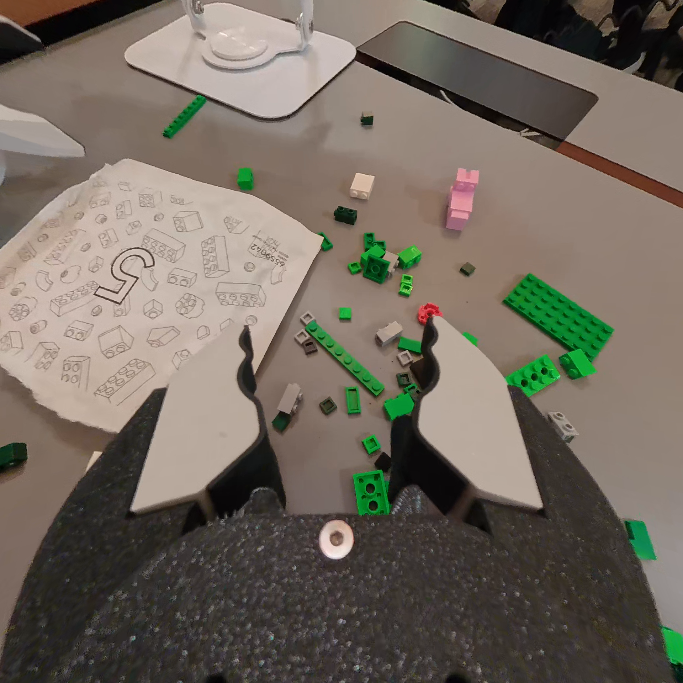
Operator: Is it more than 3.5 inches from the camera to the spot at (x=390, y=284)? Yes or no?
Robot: yes
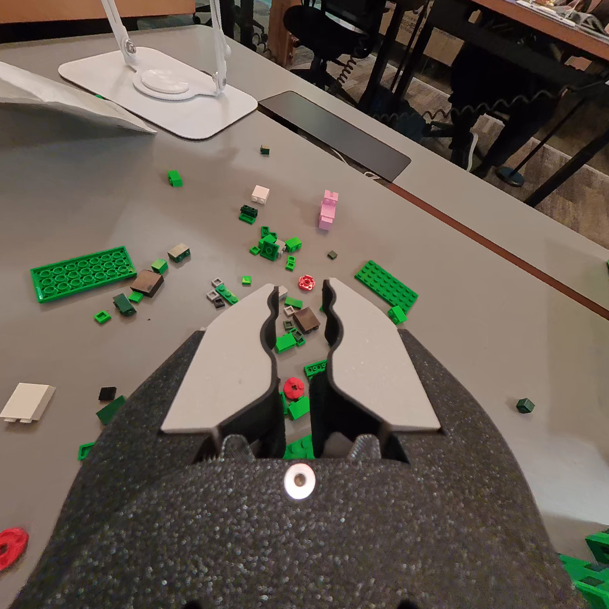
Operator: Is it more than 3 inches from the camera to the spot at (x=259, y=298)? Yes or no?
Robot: yes
